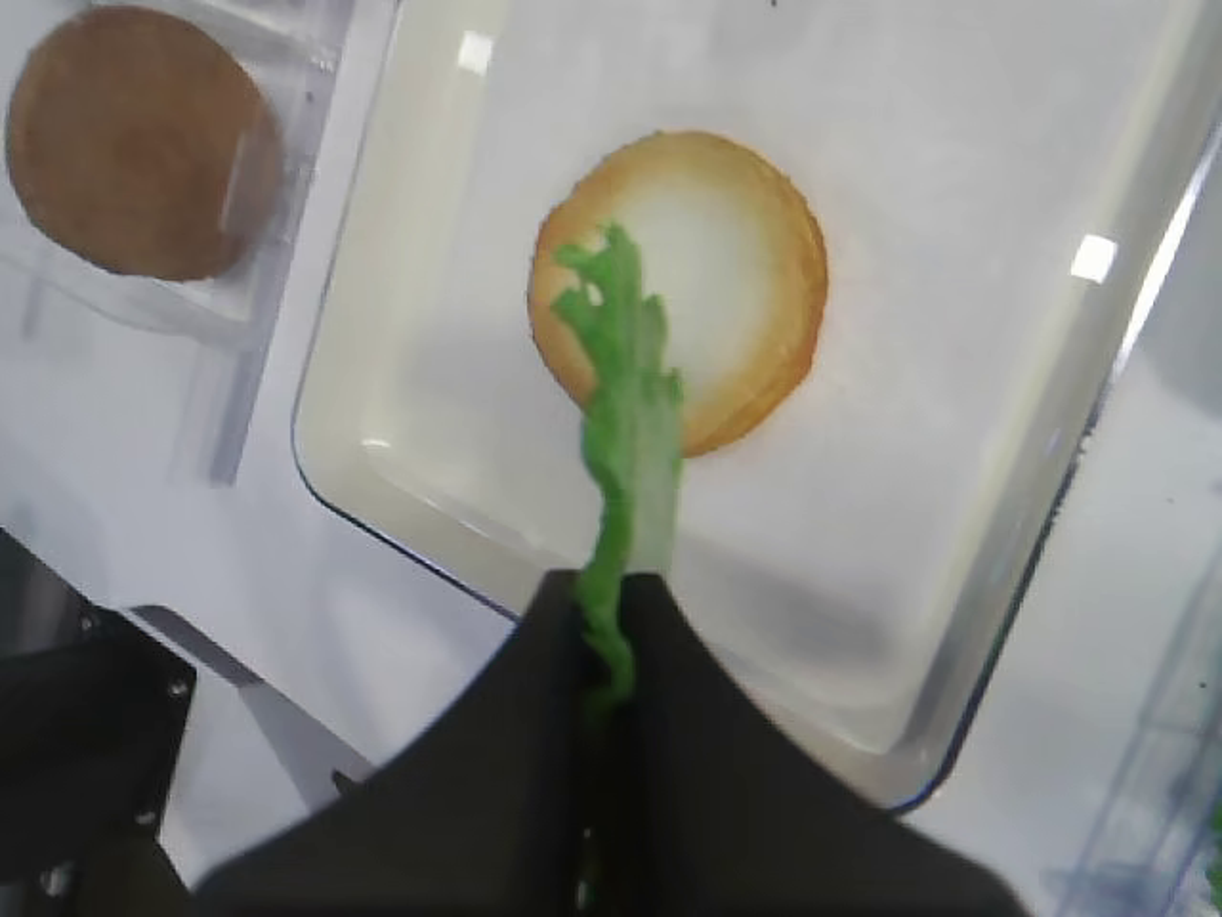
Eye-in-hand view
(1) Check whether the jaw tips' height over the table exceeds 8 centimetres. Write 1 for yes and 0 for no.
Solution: 1
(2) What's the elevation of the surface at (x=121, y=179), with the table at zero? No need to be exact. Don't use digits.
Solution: Seven centimetres
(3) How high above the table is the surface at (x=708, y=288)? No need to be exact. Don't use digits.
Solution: Two centimetres
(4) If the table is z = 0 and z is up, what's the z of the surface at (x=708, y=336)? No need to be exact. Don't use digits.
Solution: Two centimetres
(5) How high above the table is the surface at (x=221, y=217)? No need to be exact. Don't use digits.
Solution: Three centimetres
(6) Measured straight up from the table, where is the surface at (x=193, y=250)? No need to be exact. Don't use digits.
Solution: Four centimetres
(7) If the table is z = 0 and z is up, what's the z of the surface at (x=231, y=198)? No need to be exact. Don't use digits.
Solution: Three centimetres
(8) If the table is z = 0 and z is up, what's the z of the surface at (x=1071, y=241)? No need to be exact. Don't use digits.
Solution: Zero centimetres
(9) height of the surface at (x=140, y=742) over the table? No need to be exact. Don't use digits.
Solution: Zero centimetres
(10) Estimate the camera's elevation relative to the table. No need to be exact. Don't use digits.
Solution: Twenty-seven centimetres
